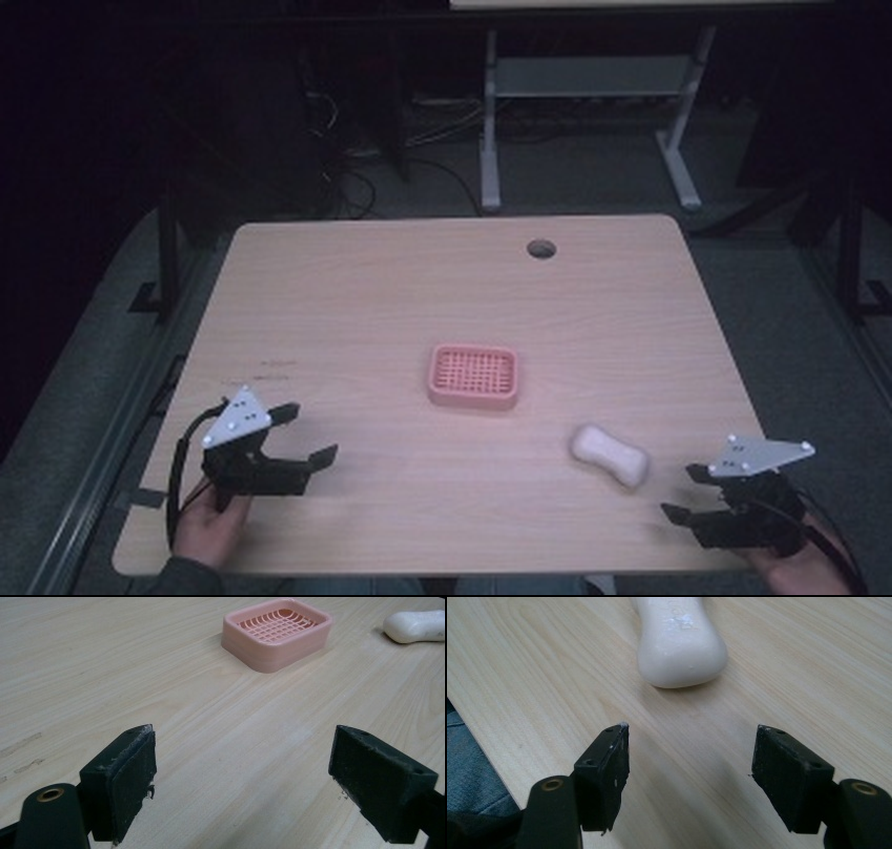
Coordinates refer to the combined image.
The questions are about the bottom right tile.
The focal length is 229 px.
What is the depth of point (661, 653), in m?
0.12
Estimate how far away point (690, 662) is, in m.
0.12
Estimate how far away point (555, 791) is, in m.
0.06
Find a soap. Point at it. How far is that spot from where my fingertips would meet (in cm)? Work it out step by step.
Where the fingertips would meet: pixel (687, 736), depth ≈ 11.2 cm
Soap: pixel (678, 641), depth ≈ 11.9 cm
Ahead = object depth − fingertip depth = 11.9 − 11.2 = 0.7 cm
Right of the fingertips ≈ -0.4 cm
Down from the fingertips ≈ -4.9 cm
Total distance = √(ahead² + right² + down²) = √(0.7² + (-0.4)² + (-4.9)²) = 5.0 cm
